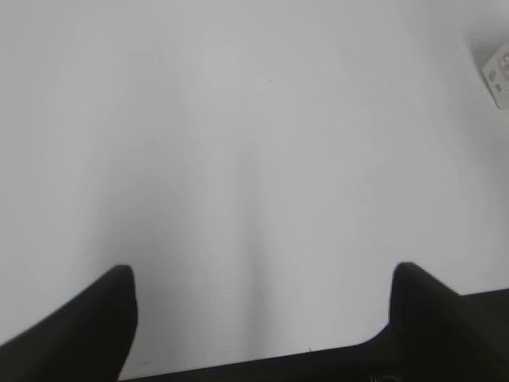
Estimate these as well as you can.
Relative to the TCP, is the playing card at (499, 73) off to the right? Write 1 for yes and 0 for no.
1
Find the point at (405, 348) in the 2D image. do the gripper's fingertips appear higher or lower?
higher
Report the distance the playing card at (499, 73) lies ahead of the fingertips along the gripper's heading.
295 millimeters
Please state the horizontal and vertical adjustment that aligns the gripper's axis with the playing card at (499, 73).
232 millimeters right and 33 millimeters up
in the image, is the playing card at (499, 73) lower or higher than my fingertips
higher
